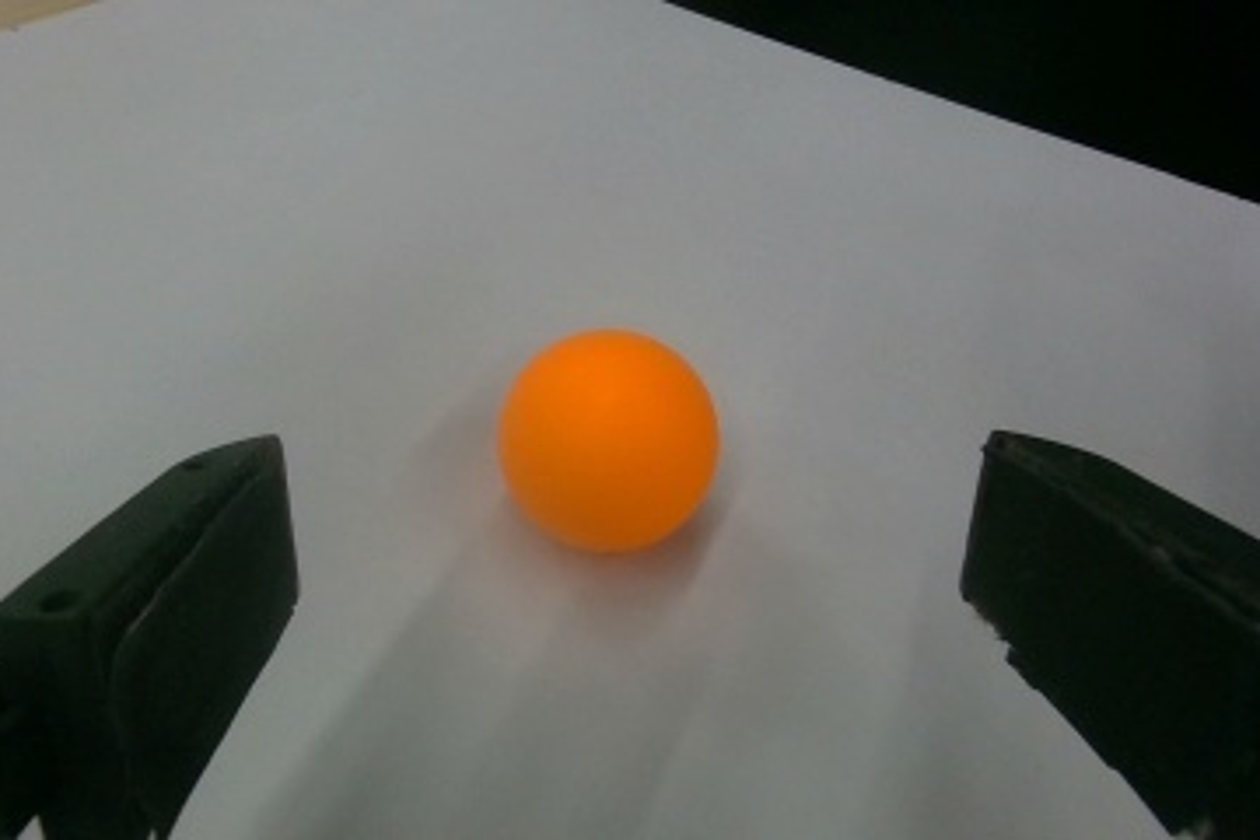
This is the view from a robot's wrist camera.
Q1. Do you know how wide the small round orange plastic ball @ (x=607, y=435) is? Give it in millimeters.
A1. Approximately 37mm

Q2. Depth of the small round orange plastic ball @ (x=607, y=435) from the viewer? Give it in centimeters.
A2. Approximately 12.3cm

